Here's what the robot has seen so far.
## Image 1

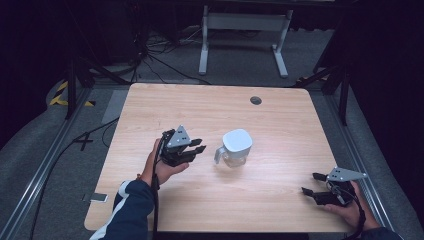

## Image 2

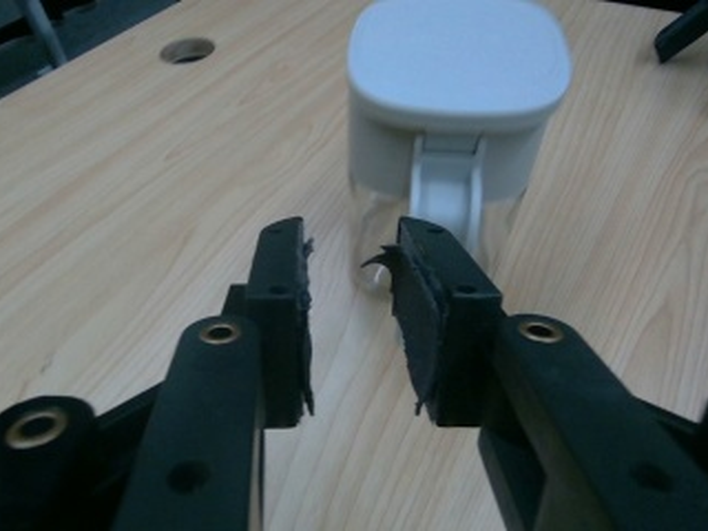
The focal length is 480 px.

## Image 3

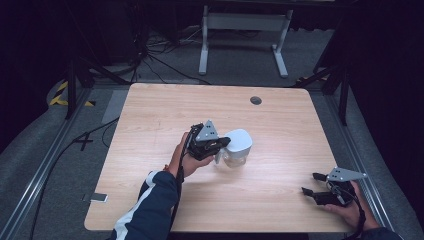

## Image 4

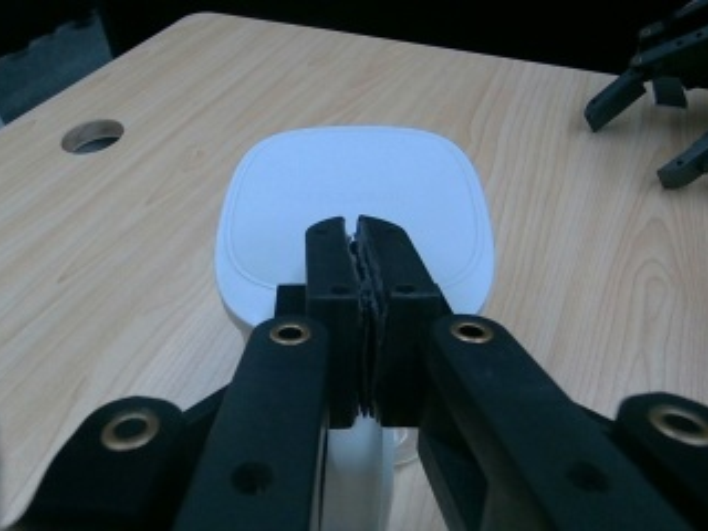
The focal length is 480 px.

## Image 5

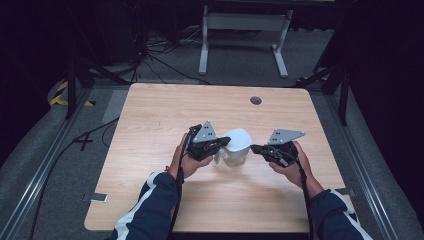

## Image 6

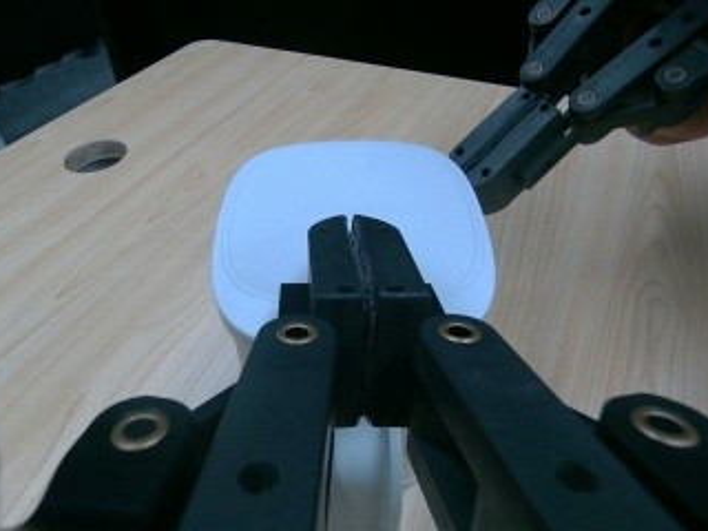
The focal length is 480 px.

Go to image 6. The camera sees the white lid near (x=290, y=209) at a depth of 5.0 inches.
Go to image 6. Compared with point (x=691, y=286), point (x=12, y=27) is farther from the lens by 64.5 inches.
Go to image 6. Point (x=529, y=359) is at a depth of 9.5 inches.
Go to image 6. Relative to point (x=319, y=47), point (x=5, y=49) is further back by 46.7 inches.
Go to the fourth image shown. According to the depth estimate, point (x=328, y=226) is 4.3 inches from the camera.
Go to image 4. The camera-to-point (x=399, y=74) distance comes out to 17.1 inches.
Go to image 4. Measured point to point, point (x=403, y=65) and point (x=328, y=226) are 15.1 inches apart.
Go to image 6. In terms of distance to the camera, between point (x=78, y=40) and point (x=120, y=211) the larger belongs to point (x=78, y=40).
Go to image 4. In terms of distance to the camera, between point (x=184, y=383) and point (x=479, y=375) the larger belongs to point (x=184, y=383).
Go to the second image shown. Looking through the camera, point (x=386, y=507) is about 7.1 inches away.
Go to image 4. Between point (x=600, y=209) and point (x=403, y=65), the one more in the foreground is point (x=600, y=209).
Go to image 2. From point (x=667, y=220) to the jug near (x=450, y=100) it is 7.6 inches.
